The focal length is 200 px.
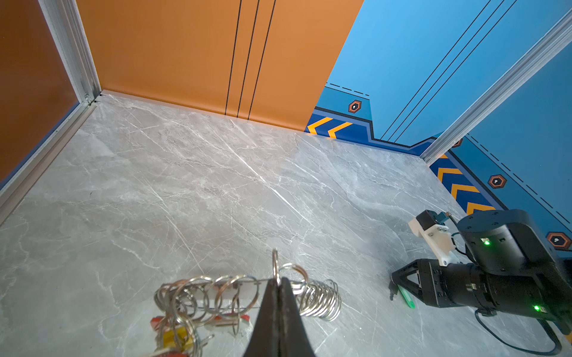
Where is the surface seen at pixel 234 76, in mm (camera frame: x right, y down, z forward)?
(-123, -256, 557)

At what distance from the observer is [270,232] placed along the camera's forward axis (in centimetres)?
40.1

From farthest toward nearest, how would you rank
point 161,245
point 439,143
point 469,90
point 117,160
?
point 439,143 → point 469,90 → point 117,160 → point 161,245

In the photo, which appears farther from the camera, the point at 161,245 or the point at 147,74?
the point at 147,74

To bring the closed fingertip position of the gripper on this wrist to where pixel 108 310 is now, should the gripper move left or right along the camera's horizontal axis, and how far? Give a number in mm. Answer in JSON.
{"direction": "left", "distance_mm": 219}

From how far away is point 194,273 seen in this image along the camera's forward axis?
314 mm

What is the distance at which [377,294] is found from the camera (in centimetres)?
39.0

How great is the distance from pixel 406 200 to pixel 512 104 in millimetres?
477

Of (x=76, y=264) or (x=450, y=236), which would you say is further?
(x=450, y=236)

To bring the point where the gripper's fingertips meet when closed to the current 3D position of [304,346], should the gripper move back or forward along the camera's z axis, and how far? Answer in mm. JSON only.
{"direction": "back", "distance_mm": 36}

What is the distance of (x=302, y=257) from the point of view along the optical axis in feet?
1.27

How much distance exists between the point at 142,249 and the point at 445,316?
0.58 m

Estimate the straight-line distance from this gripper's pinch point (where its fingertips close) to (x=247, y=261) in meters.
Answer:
0.28

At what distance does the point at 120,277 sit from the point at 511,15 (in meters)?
1.04

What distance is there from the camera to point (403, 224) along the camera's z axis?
0.54m

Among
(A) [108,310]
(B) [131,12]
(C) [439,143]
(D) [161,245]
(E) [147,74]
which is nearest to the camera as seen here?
(A) [108,310]

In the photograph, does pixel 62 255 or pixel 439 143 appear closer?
pixel 62 255

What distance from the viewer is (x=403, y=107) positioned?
27.75 inches

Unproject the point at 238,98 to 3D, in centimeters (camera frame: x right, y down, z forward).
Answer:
(-12.1, -21.5, 60.3)

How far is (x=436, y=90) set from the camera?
2.205 feet

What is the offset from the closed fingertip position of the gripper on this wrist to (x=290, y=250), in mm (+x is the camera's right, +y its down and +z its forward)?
(24, 88, 296)

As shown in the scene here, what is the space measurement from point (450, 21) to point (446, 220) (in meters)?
0.50

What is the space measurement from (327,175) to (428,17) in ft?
1.51

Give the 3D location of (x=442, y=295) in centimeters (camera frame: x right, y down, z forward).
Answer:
(26.0, 17.8, 31.6)

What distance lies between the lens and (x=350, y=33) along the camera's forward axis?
520 millimetres

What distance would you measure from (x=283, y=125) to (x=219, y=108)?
214mm

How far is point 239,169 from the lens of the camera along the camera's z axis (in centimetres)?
48.2
